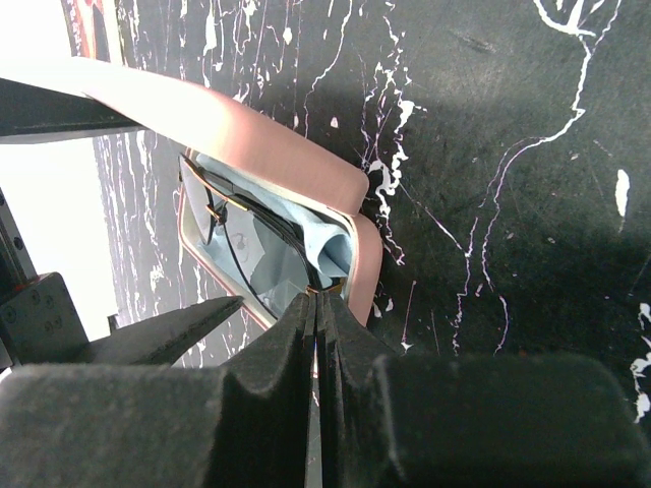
Q: Camera-wise, the surface at (337, 24) or the surface at (243, 82), which is closer?
[A] the surface at (243, 82) [B] the surface at (337, 24)
A: [B]
Q: What's the camera's distance to the surface at (570, 76)?
[A] 9.3 cm [B] 17.2 cm
A: [A]
Q: Find which of the surface at (69, 337) and the surface at (122, 104) lies farther from the camera.
[A] the surface at (69, 337) [B] the surface at (122, 104)
A: [A]
Q: camera to the surface at (578, 115) distance pls
[A] 2.4 cm [B] 9.3 cm [C] 1.2 cm [D] 4.7 cm
A: [B]
Q: How far does the surface at (136, 52) lie from the point of view of this shot?
[A] 34.0 cm [B] 19.3 cm
A: [A]
